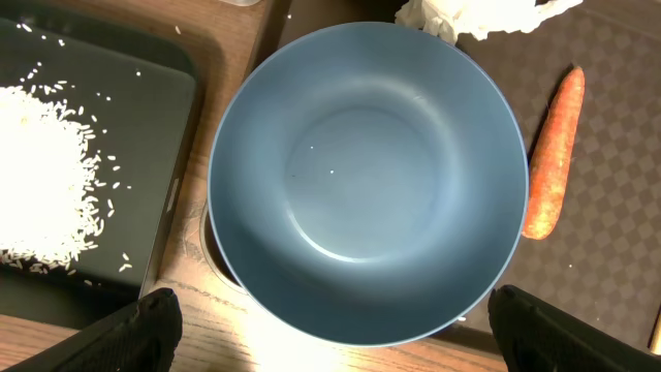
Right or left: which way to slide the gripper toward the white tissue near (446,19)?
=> right
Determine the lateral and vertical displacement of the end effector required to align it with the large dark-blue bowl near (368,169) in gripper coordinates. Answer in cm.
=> Move 2.7 centimetres right and 2.8 centimetres down.
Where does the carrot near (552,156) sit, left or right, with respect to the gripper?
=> Right for the carrot near (552,156).
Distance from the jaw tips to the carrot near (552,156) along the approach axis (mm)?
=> Looks like 159 millimetres.
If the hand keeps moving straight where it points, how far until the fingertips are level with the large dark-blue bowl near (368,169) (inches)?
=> Looks like 6.3 inches.
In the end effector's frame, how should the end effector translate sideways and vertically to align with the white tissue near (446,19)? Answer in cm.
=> The gripper should go 8.0 centimetres right and 7.5 centimetres up.
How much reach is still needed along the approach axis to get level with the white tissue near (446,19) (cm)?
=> Looks like 19.2 centimetres.
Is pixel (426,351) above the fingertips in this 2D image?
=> No.
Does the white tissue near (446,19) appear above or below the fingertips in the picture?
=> The white tissue near (446,19) appears above the fingertips in the picture.
